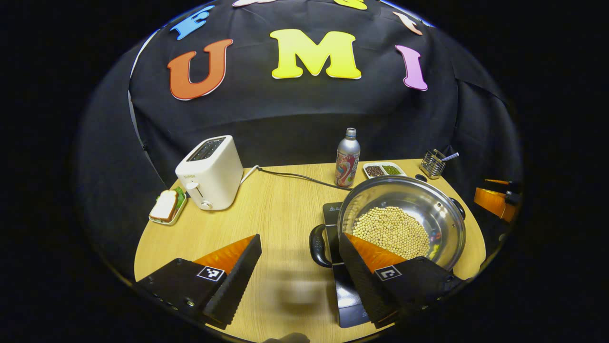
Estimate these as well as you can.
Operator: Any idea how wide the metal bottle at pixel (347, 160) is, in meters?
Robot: About 0.058 m.
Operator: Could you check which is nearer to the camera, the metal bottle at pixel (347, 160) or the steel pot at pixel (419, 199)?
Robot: The steel pot.
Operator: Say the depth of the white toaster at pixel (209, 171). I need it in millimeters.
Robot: About 283 mm.
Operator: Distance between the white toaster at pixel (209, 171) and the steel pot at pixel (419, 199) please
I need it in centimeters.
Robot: About 46.6 cm.
